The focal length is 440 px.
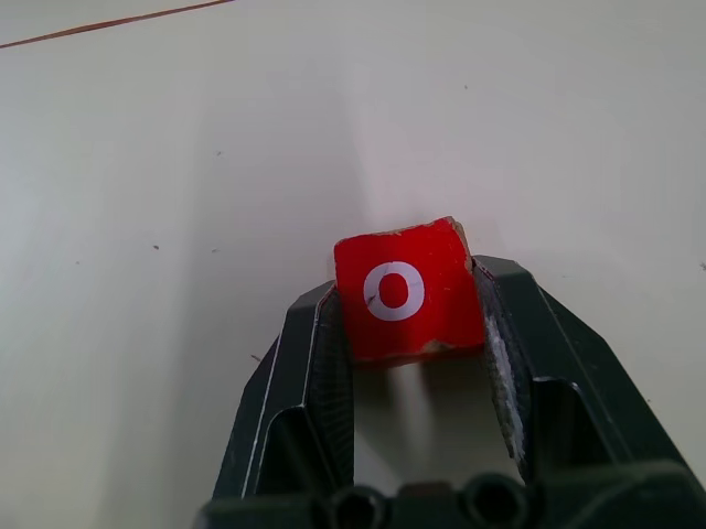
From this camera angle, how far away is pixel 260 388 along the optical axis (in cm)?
7.0

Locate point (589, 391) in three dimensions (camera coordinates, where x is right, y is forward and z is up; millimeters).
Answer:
(34, 60, -18)

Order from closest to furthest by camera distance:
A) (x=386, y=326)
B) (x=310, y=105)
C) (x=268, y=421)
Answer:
(x=268, y=421)
(x=386, y=326)
(x=310, y=105)

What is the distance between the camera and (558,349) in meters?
0.065

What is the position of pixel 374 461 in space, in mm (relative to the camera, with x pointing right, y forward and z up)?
(6, 93, -42)

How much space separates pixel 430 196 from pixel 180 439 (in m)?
0.088

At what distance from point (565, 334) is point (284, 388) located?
4.5cm

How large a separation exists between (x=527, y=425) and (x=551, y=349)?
0.012 meters

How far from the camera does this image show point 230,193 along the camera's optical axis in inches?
5.16

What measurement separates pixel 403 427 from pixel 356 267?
0.037 m

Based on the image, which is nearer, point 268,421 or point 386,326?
point 268,421

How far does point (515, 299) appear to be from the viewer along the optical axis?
0.074 meters

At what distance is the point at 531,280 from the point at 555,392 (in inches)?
0.84

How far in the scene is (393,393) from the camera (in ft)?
0.319

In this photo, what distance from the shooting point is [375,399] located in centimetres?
9.7

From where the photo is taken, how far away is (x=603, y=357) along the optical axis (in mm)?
64

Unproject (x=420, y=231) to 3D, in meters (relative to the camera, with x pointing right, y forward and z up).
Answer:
(0.018, 0.105, 0.008)

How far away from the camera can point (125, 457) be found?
10.3 cm

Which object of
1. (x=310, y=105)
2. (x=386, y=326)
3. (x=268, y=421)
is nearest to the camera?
(x=268, y=421)

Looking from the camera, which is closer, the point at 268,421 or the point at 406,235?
the point at 268,421

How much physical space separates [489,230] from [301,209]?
51mm

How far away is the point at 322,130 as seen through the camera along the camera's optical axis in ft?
0.443

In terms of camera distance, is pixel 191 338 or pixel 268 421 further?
pixel 191 338
